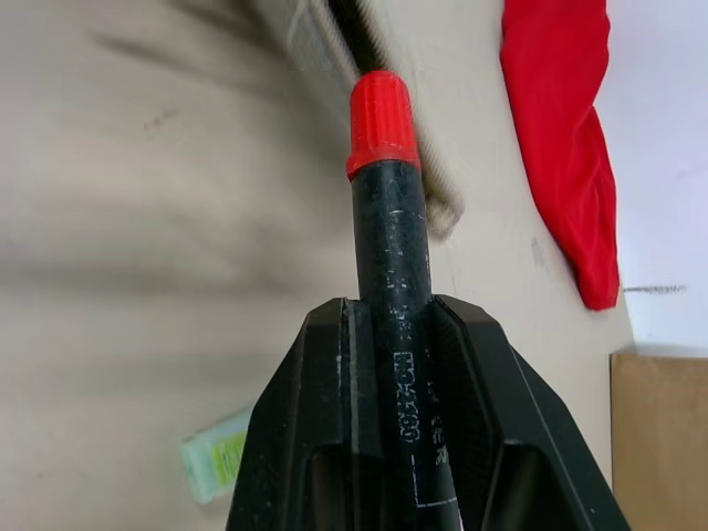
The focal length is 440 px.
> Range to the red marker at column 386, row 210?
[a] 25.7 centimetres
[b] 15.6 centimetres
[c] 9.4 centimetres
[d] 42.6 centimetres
c
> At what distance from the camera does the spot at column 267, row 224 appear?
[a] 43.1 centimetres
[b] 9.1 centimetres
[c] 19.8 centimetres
c
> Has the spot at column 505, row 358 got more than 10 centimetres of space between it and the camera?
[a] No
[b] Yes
a
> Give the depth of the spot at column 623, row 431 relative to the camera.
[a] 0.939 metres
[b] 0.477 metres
b
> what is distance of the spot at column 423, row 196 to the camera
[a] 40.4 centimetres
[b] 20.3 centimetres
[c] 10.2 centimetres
c
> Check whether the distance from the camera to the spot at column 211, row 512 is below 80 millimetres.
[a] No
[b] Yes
a
